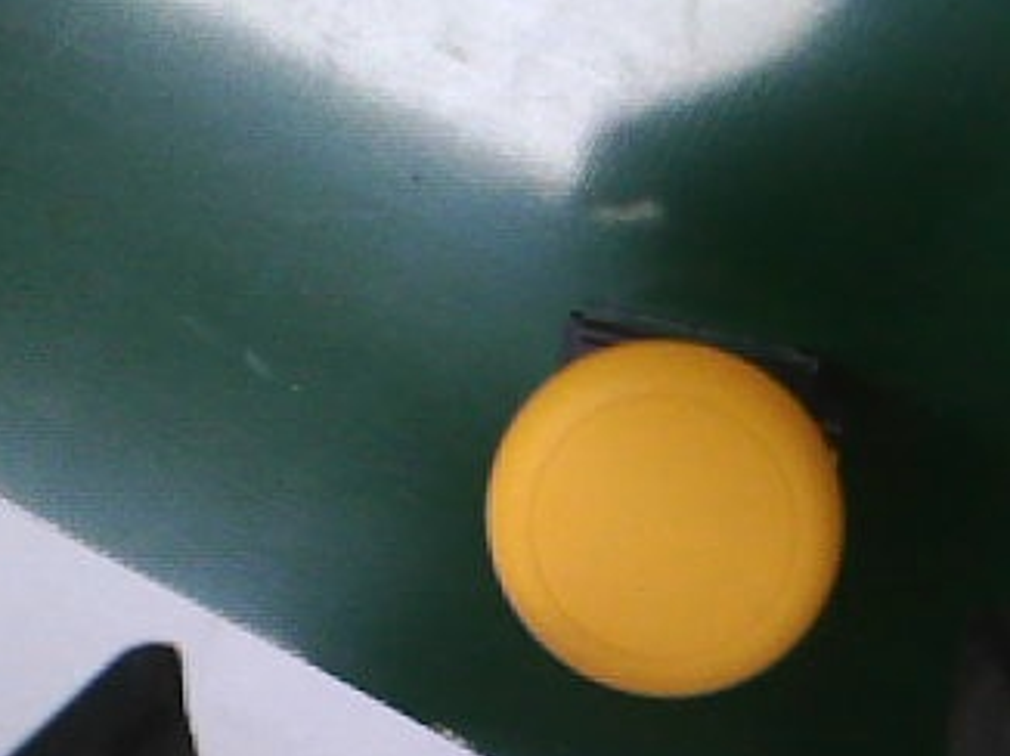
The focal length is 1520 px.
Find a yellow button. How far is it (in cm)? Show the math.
Pixel: (664, 491)
Endpoints: (487, 518), (841, 518)
Span in pixels = 841 - 487 = 354 px
Real span ≈ 3.4 cm
Depth = focal length × real span / span in pixels = 1520 × 3.4 / 354 = 14.6 cm
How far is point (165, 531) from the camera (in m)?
0.24
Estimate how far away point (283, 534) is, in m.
0.24
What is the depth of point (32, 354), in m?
0.24
